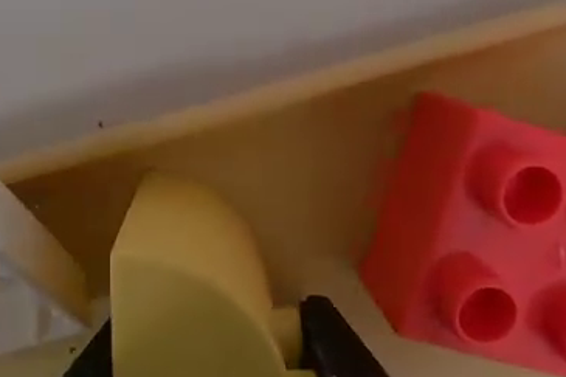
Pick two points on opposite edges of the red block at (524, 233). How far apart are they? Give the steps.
Real size ≈ 3.2 cm
Edges: (485, 357), (557, 132)
Apparent size = √((557 - 485)² + (357 - 132)²) = 236 px
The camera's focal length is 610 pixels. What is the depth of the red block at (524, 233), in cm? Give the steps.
Distance from the camera = focal length × real size / apparent size = 610 × 3.2 / 236 = 8.3 cm
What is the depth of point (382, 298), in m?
0.090
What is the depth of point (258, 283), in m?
0.083
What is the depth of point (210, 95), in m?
0.094
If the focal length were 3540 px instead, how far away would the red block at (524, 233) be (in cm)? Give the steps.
Distance from the camera = focal length × real size / apparent size = 3540 × 3.2 / 236 = 48.0 cm
